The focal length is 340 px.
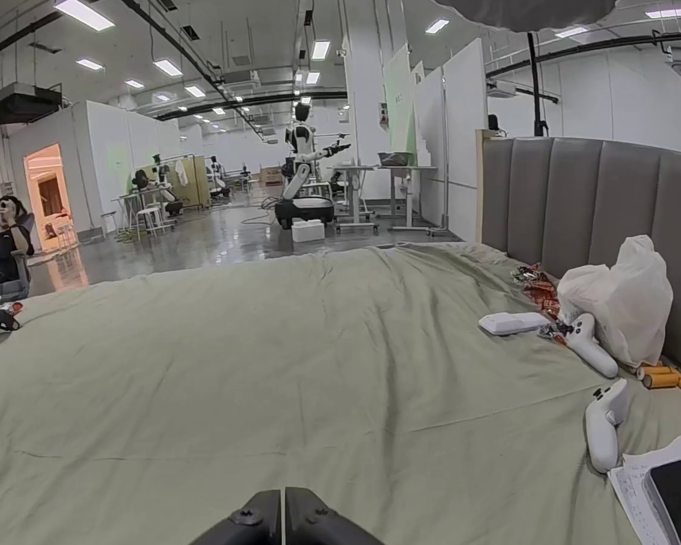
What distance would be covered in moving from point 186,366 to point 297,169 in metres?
3.841

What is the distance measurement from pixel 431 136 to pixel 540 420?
12.377ft

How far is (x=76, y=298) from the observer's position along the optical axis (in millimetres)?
810

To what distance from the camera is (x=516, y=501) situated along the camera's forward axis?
0.769ft

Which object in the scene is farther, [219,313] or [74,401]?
[219,313]

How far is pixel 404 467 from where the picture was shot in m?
0.282

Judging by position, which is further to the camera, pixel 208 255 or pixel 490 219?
pixel 208 255

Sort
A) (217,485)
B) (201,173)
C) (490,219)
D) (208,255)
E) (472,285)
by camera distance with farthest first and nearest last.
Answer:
(201,173), (208,255), (490,219), (472,285), (217,485)

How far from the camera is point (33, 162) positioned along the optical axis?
4914 millimetres

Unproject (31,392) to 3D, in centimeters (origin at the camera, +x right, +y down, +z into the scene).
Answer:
(-50.0, 17.0, 37.3)

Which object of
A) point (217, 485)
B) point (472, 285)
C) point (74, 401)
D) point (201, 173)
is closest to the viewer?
point (217, 485)

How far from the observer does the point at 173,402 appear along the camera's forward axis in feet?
1.219

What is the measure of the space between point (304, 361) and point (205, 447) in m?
0.197

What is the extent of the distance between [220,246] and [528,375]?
372.0cm

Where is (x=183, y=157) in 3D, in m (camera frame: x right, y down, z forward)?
(-2.947, -2.374, 6.070)

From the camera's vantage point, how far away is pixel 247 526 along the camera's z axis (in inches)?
2.54

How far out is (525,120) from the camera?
6721mm

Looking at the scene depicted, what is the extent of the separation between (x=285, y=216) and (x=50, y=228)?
5.198 metres

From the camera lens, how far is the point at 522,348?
1.580 ft

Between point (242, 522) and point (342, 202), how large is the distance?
4812 mm

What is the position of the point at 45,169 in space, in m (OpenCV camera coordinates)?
(-5.719, -2.470, 5.039)

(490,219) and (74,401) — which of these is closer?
(74,401)

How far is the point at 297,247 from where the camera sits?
3274mm
